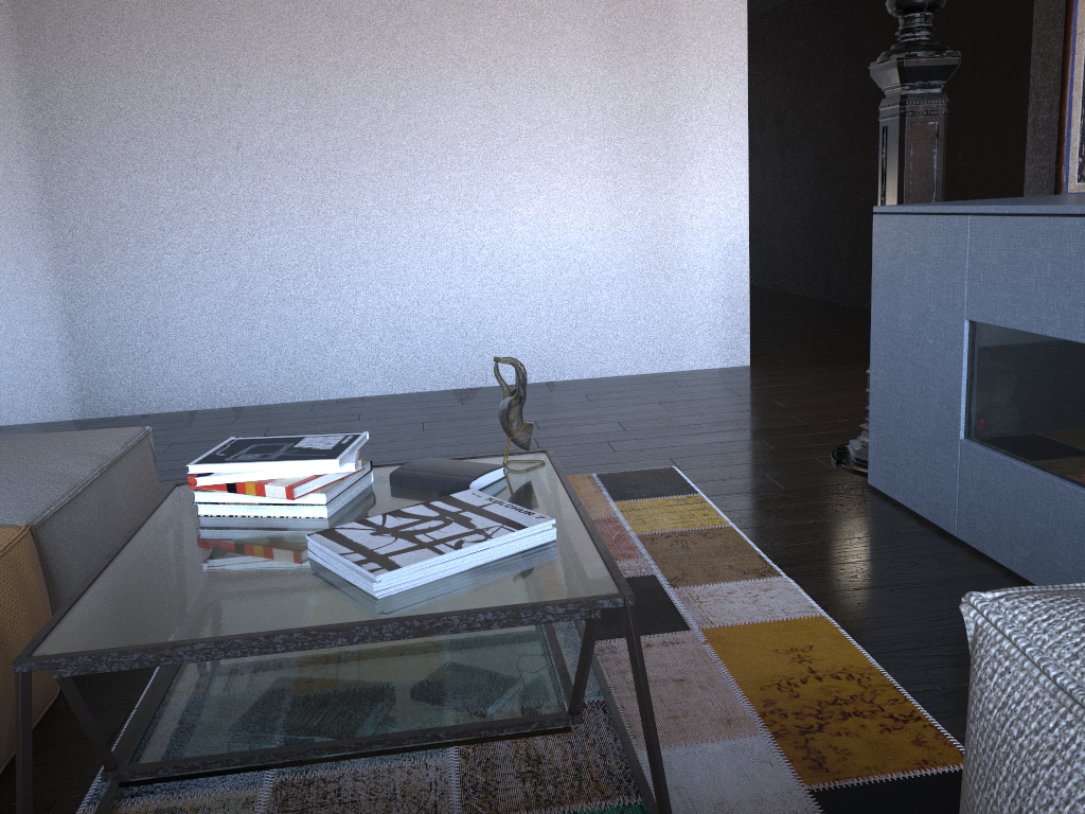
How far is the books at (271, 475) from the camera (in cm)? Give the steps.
Endpoints: (188, 482), (355, 465)
Physical span ≈ 30.3 cm
Apparent span = sqrt((355 - 188)^2 + (482 - 465)^2) = 168 px
Focal length ≈ 940 px
Depth = focal length * physical span / apparent span = 940 * 30.3 / 168 = 169.5 cm
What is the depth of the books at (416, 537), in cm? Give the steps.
Endpoints: (329, 570), (537, 512)
Physical span ≈ 32.5 cm
Apparent span = sqrt((537 - 329)^2 + (570 - 512)^2) = 216 px
Depth = focal length * physical span / apparent span = 940 * 32.5 / 216 = 141.4 cm
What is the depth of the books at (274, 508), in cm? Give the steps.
Endpoints: (195, 504), (372, 483)
Physical span ≈ 32.4 cm
Apparent span = sqrt((372 - 195)^2 + (504 - 483)^2) = 178 px
Depth = focal length * physical span / apparent span = 940 * 32.4 / 178 = 171.1 cm
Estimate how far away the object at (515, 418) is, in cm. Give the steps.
Endpoints: (503, 357), (525, 472)
Physical span ≈ 22.5 cm
Apparent span = sqrt((525 - 503)^2 + (472 - 357)^2) = 117 px
Depth = focal length * physical span / apparent span = 940 * 22.5 / 117 = 180.8 cm
